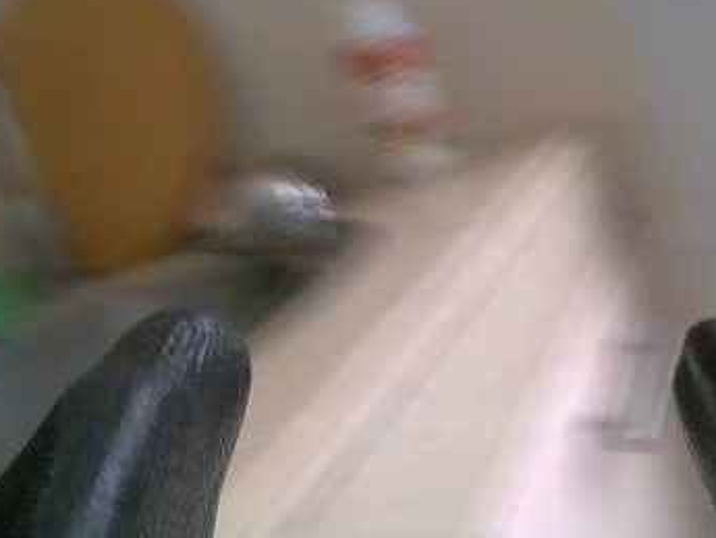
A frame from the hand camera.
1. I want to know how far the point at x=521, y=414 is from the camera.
~356 mm
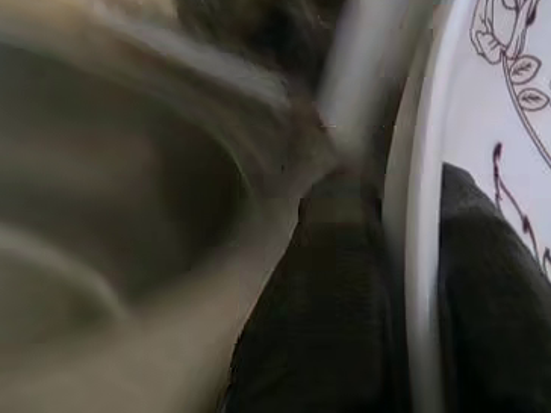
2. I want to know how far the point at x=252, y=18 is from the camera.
~432 mm
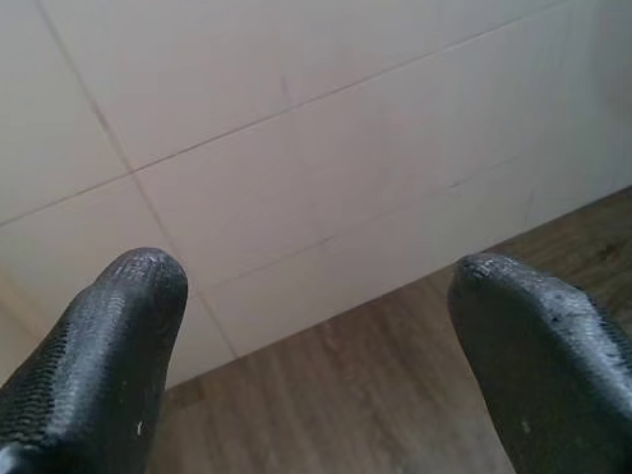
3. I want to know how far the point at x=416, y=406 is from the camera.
~825 mm
